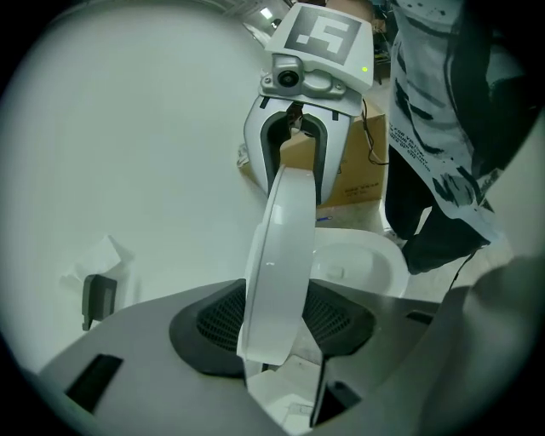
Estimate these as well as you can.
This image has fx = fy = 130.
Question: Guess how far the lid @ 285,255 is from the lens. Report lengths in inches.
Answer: About 3.4 in.

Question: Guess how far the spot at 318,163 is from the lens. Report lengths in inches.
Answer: About 4.5 in.

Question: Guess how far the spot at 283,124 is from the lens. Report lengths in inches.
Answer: About 4.9 in.

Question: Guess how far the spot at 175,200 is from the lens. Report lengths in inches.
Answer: About 18.5 in.

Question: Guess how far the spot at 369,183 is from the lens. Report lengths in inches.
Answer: About 27.7 in.

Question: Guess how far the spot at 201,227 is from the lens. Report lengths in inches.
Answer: About 22.0 in.

